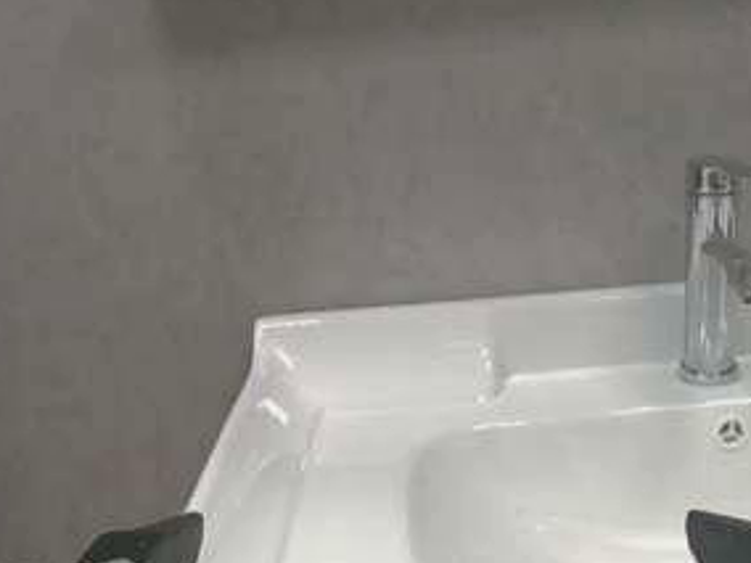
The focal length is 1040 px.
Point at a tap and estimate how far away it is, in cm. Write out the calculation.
Location: (702, 352)
Edges: (725, 383), (733, 163)
Size in the image = √((733 - 725)² + (383 - 163)²) = 220 px
Actual size ≈ 19.1 cm
Depth = focal length × actual size / size in the image = 1040 × 19.1 / 220 = 90.3 cm
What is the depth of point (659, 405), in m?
0.864
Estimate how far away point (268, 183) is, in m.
0.927
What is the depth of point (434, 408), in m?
0.883
